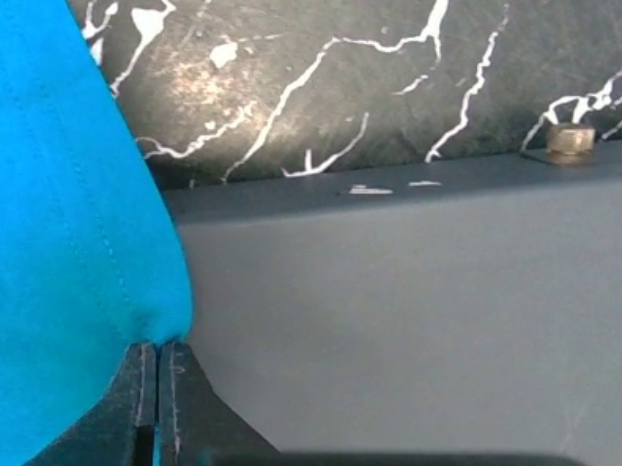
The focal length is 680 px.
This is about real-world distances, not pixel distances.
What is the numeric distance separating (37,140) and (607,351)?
0.148 m

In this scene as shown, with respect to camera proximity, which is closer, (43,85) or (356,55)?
(43,85)

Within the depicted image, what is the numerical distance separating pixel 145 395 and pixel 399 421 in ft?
0.278

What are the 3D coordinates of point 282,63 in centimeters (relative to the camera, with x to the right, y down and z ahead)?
(-0.8, -4.4, 18.3)

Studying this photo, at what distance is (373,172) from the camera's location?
188 millimetres

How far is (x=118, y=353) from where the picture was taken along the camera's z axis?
6.06 inches

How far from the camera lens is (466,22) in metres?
0.195

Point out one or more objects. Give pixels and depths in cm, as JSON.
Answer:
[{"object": "dark grey board", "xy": [509, 321], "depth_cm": 17.3}]

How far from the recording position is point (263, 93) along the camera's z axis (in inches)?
7.23

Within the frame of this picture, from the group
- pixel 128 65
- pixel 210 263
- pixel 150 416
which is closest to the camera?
pixel 150 416

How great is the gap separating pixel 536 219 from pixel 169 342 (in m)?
0.087

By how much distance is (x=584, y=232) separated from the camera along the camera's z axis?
172 millimetres

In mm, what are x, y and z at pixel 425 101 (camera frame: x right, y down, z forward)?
(30, -36, 198)

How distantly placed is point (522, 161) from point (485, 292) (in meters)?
0.045

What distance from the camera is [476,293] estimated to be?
6.62 inches

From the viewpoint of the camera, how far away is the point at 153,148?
0.179 metres

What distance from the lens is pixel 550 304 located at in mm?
175

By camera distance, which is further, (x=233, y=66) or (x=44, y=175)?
(x=233, y=66)
